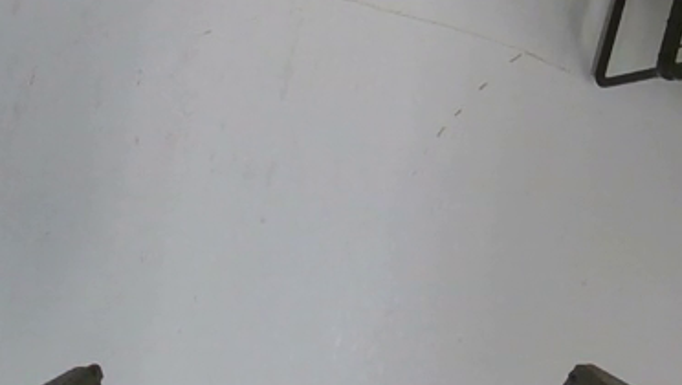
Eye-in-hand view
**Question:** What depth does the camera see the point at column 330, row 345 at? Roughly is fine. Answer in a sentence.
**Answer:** From where the picture was taken, the point at column 330, row 345 is about 29 centimetres away.

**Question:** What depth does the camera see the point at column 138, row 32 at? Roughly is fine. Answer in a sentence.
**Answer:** From where the picture was taken, the point at column 138, row 32 is about 27 centimetres away.

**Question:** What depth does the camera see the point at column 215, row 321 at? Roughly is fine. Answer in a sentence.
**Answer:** From where the picture was taken, the point at column 215, row 321 is about 28 centimetres away.

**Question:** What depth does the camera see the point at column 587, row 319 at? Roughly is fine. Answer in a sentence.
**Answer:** From where the picture was taken, the point at column 587, row 319 is about 34 centimetres away.

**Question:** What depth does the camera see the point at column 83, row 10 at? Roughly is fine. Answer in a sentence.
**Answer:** From where the picture was taken, the point at column 83, row 10 is about 26 centimetres away.

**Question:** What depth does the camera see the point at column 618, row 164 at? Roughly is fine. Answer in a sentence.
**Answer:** From where the picture was taken, the point at column 618, row 164 is about 35 centimetres away.

